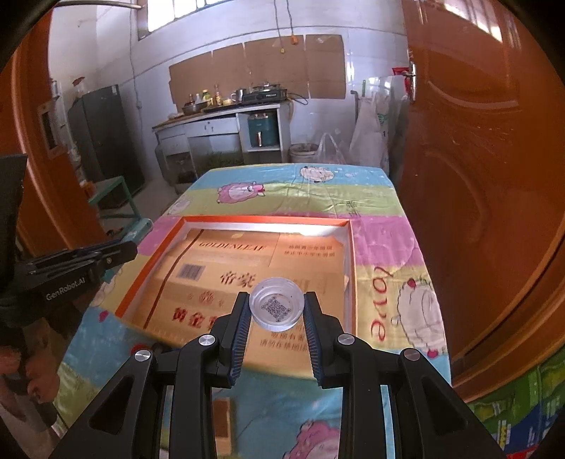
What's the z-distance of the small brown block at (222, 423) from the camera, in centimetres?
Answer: 14.1 centimetres.
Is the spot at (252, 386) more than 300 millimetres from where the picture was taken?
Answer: No.
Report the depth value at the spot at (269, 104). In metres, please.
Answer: 1.332 metres.
